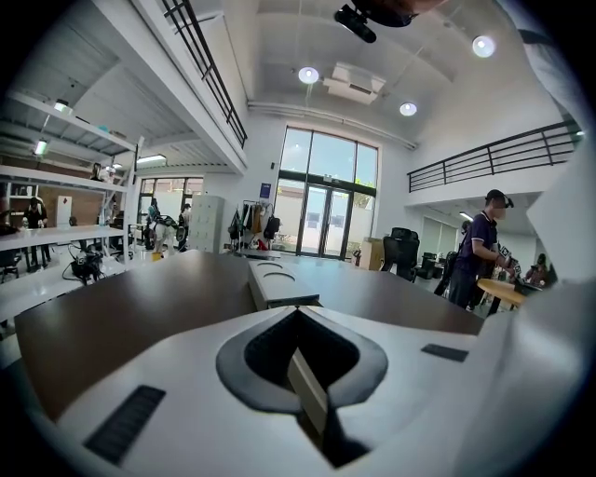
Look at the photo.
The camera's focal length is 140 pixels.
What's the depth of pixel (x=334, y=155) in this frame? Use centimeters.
about 468 cm
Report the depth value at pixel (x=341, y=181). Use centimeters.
about 479 cm
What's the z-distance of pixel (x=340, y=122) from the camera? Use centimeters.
about 419 cm
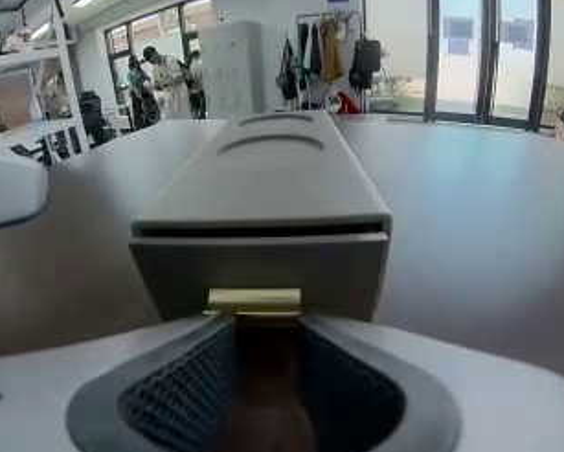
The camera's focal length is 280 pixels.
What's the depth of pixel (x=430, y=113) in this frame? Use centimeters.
about 384 cm
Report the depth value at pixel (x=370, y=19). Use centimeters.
about 335 cm
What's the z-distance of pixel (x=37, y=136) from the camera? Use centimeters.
about 121 cm
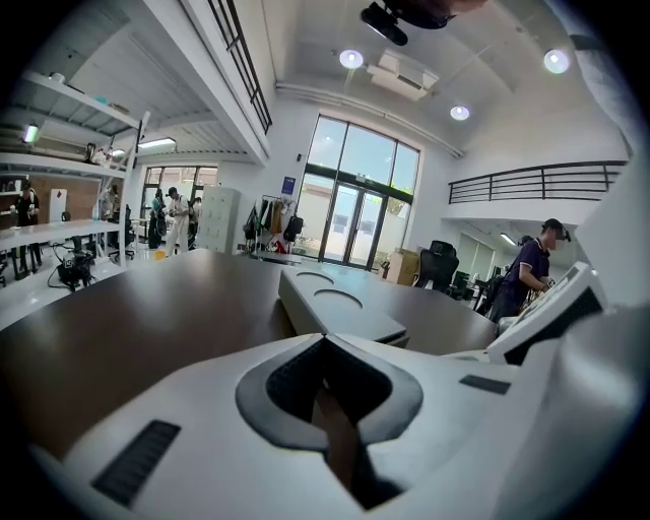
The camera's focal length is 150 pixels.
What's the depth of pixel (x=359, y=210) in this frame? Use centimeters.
about 469 cm
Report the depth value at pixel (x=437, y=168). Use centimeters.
about 427 cm
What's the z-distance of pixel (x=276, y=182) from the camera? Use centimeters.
about 391 cm
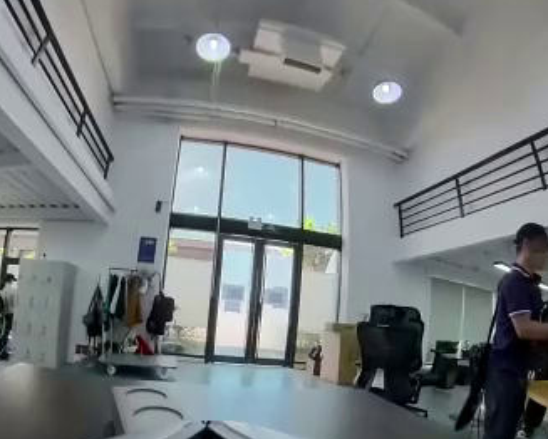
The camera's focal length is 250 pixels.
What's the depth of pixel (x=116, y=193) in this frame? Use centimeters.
about 431 cm
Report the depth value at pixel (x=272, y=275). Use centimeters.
about 513 cm
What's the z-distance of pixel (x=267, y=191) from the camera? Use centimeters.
about 565 cm
